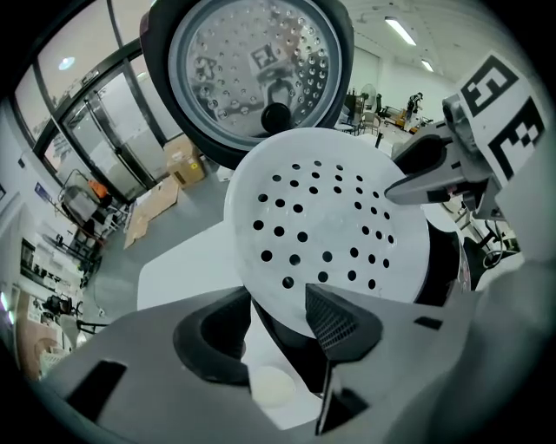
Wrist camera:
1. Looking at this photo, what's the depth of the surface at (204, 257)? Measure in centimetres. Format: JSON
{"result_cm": 36.0}
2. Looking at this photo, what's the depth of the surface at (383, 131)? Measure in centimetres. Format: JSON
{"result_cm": 268.2}
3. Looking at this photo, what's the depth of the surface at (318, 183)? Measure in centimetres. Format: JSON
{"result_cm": 16.3}
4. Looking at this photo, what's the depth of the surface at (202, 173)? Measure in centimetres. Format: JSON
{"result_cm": 191.4}
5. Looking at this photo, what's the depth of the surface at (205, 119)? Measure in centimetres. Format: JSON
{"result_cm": 12.2}
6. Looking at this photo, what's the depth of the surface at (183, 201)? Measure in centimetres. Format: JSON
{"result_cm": 172.3}
